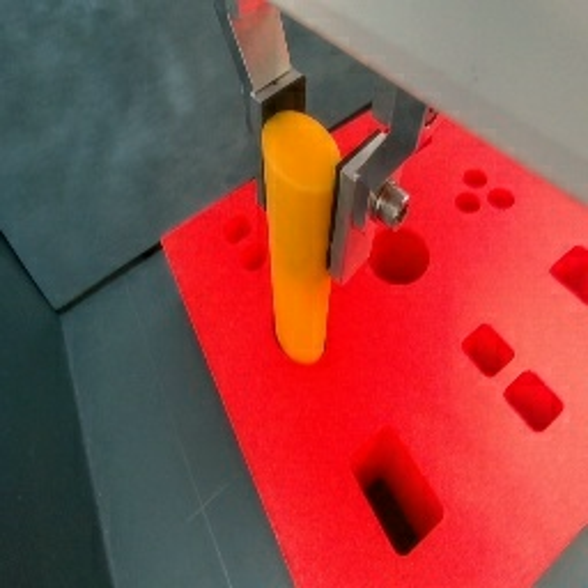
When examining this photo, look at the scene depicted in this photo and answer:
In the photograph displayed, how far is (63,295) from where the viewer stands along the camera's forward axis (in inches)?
11.65

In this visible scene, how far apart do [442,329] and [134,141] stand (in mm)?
272

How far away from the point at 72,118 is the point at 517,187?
13.26 inches

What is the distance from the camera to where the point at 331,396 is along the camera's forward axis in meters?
0.174

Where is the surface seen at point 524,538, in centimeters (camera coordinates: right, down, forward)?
(8.9, 6.8, 13.4)

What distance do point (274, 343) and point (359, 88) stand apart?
0.897 ft

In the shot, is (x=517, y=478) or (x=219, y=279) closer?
(x=517, y=478)

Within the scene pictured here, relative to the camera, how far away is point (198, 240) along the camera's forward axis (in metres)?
0.244

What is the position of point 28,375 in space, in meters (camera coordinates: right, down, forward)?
(-0.164, 0.038, 0.226)

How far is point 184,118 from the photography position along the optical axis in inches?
12.74

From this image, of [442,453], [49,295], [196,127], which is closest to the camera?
[442,453]

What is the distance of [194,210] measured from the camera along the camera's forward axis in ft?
1.078

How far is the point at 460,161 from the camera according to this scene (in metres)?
0.247

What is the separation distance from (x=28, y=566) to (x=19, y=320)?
0.137 meters

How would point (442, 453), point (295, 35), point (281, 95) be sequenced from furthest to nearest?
point (295, 35), point (442, 453), point (281, 95)

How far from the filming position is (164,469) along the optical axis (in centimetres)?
22.0

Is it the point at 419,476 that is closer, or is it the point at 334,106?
the point at 419,476

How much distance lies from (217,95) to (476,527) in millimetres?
316

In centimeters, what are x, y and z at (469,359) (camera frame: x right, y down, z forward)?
(8.9, 2.3, 17.3)

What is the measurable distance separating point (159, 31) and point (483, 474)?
0.345 meters

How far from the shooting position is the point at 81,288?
0.300 metres

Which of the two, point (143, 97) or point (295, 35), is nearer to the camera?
point (143, 97)

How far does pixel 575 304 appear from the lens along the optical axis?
0.589 ft
